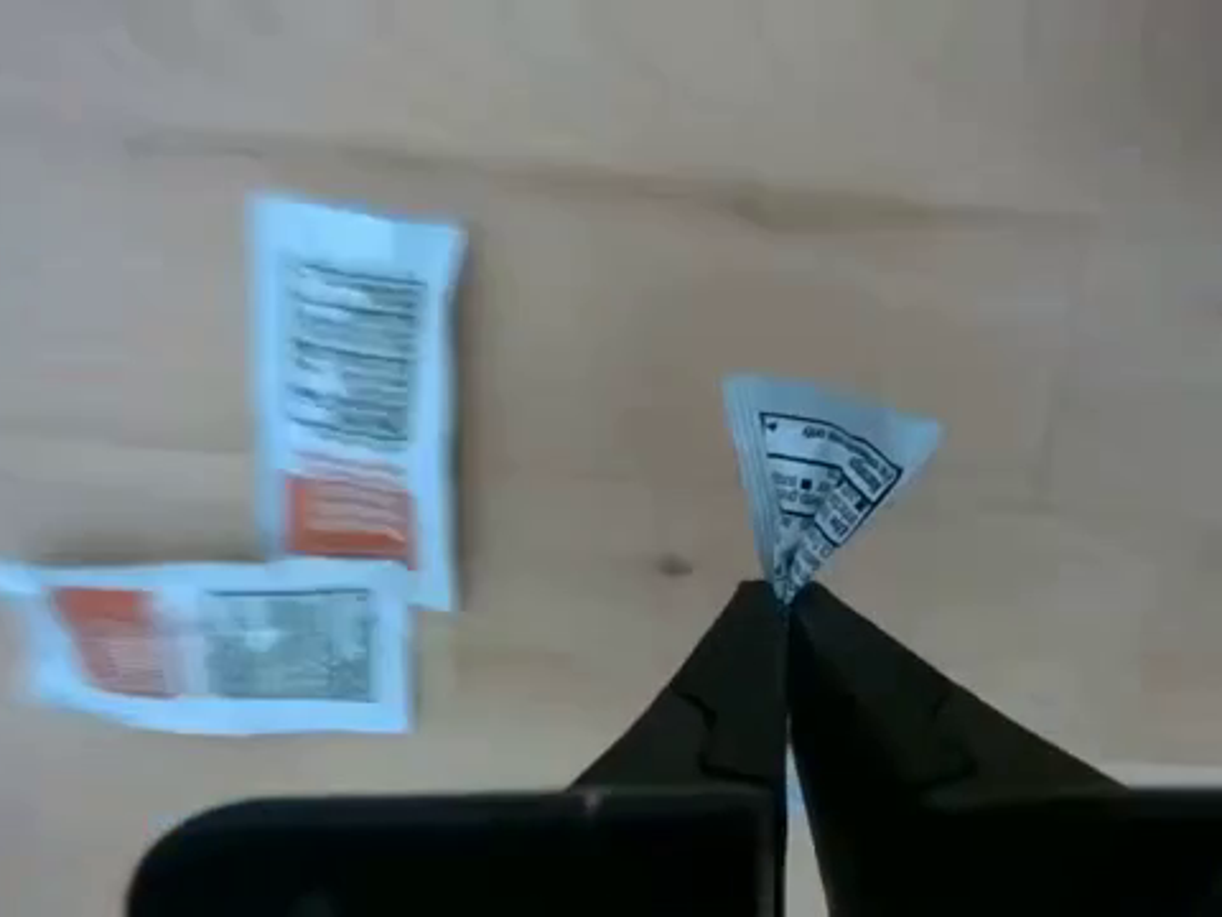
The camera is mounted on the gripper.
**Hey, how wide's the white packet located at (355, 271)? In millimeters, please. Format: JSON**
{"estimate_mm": 29}

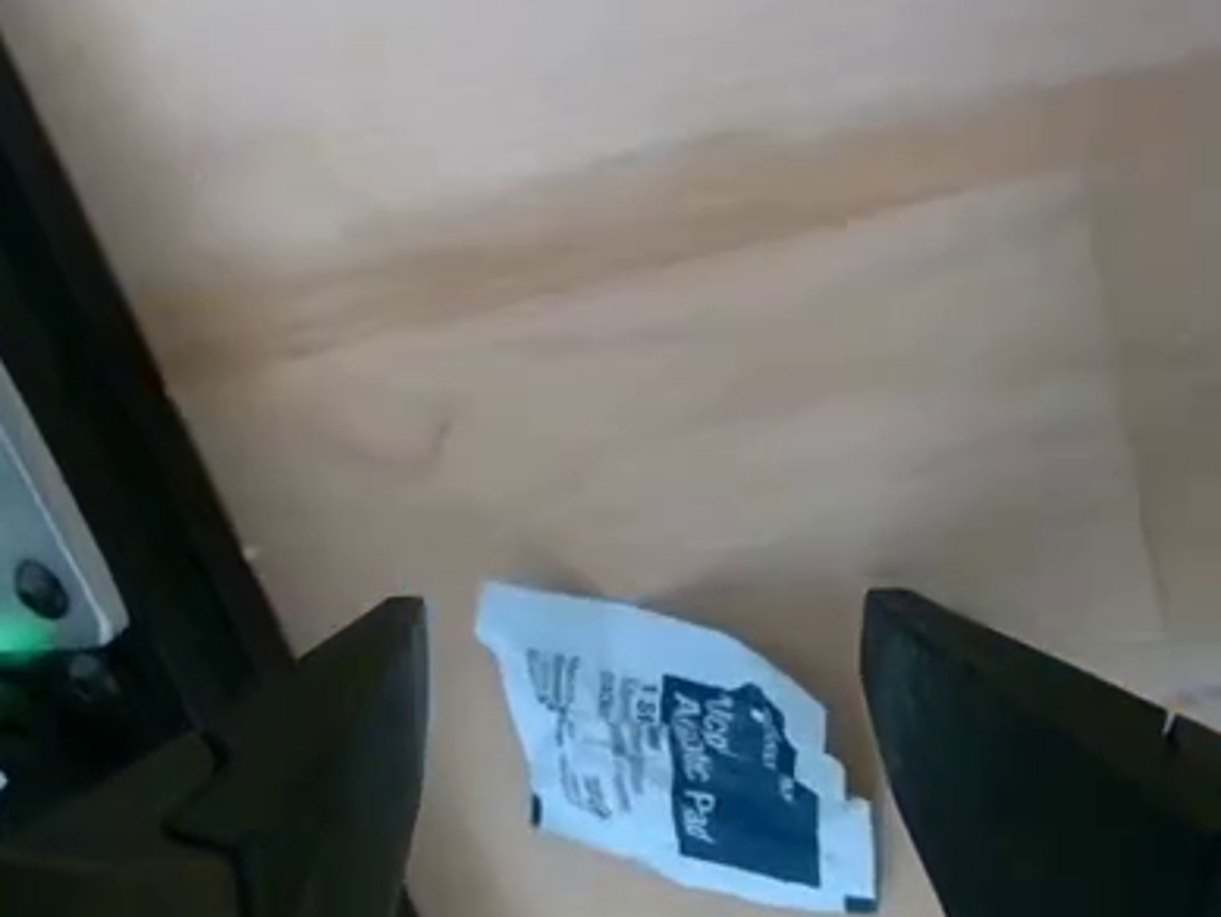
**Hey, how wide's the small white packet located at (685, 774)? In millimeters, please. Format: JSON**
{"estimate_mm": 48}

